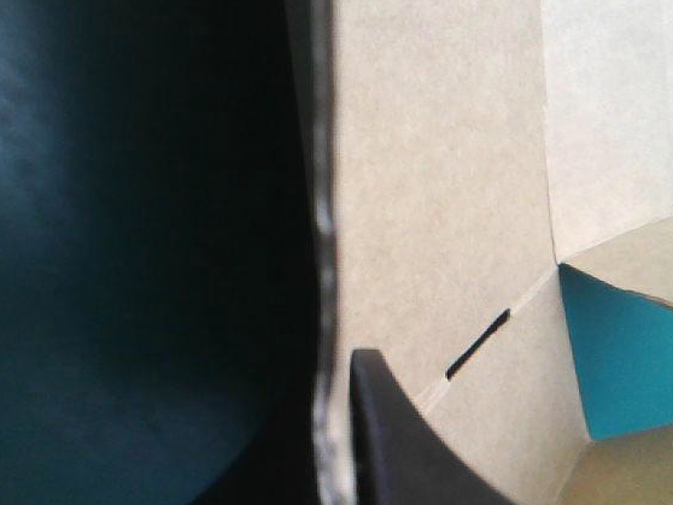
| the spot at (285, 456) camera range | 79 millimetres |
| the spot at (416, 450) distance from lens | 81 millimetres |
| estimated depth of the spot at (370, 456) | 81 millimetres |
